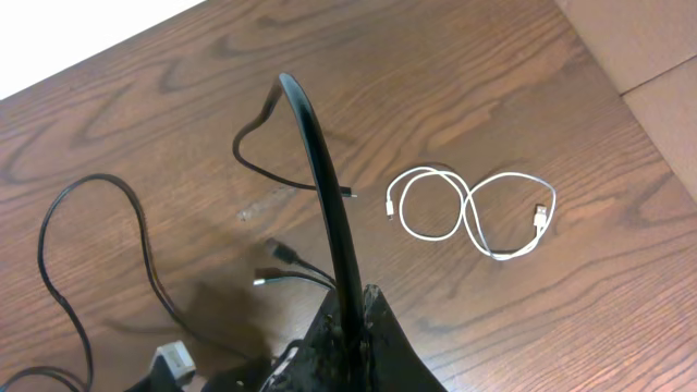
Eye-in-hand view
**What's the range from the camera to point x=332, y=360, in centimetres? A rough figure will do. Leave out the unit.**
6

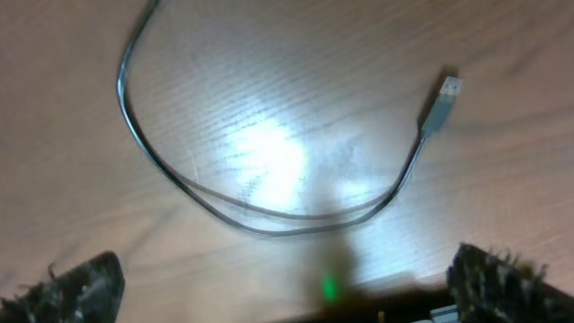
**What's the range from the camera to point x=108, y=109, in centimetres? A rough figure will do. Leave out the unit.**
23

